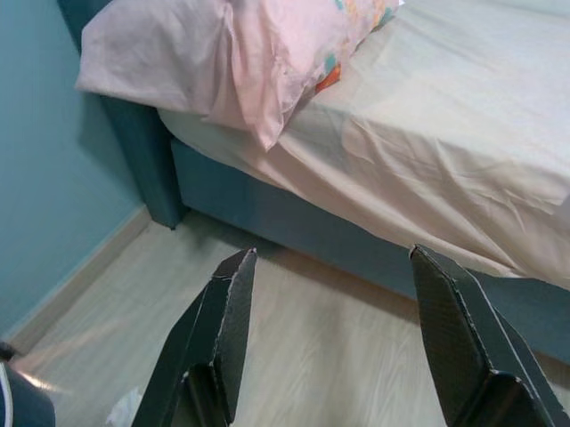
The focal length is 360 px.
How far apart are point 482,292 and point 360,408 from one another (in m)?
0.719

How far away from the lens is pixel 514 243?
0.522 m

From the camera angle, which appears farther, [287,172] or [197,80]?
[287,172]

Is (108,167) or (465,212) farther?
(108,167)

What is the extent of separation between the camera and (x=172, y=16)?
1.589 feet

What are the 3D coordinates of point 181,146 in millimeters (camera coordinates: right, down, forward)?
(-221, -128, 712)

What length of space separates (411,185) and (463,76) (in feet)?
0.930

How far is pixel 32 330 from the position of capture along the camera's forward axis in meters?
0.725

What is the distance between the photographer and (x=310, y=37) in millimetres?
457

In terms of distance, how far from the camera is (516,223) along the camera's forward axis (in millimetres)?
503

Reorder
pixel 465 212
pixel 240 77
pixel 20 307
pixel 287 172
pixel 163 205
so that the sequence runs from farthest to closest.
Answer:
pixel 163 205 → pixel 20 307 → pixel 287 172 → pixel 465 212 → pixel 240 77

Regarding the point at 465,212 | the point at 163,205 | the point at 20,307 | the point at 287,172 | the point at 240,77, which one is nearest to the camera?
the point at 240,77

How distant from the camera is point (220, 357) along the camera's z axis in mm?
73

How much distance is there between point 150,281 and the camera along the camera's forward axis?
85.0 centimetres

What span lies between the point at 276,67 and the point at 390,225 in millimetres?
303

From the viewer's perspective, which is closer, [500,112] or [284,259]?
[500,112]

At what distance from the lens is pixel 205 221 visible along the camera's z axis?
0.977 metres

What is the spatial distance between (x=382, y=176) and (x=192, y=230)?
0.582 metres

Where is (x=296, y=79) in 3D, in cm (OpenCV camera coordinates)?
(0.4, -16.1, 44.2)

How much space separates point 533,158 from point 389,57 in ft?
1.137

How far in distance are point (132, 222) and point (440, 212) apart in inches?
28.07

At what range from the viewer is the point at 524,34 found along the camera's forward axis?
85.5 centimetres

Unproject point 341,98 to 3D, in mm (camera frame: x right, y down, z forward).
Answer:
(74, -170, 545)
